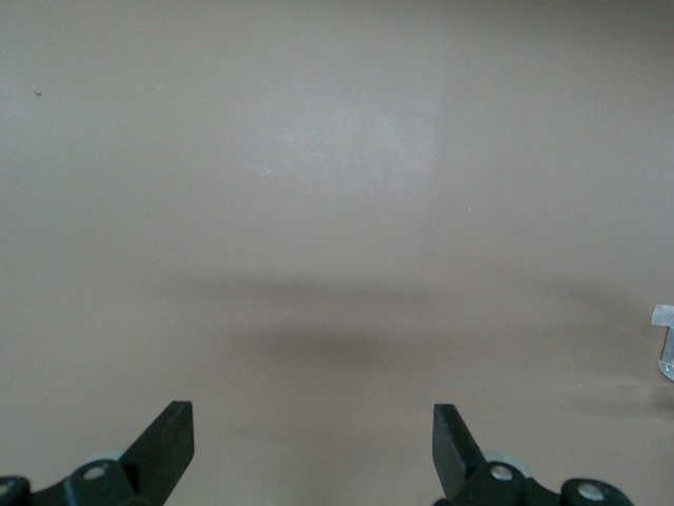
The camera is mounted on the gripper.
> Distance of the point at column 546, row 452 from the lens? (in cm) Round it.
61 cm
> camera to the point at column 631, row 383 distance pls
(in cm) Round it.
59 cm
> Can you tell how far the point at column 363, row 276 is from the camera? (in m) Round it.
0.57 m
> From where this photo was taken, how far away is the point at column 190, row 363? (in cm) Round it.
58 cm
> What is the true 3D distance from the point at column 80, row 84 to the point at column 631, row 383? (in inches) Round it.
34 in
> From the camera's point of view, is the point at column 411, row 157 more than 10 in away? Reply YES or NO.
YES
